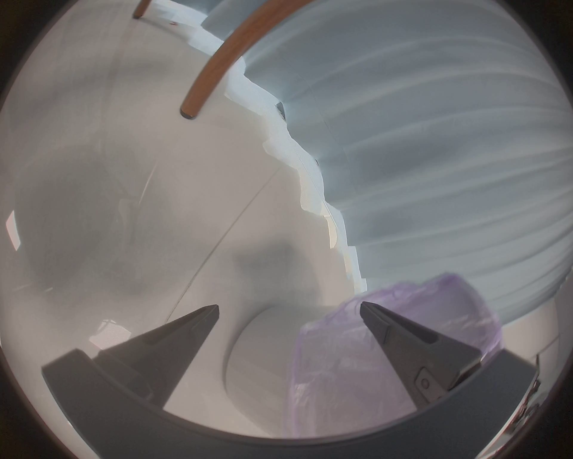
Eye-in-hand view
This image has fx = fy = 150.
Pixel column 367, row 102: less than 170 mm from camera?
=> no
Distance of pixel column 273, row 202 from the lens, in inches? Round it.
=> ~11 in
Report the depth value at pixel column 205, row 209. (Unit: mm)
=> ~177 mm
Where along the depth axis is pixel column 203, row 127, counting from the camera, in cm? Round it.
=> ~19 cm
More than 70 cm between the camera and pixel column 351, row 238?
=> no
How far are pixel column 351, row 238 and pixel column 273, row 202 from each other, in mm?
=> ~367 mm
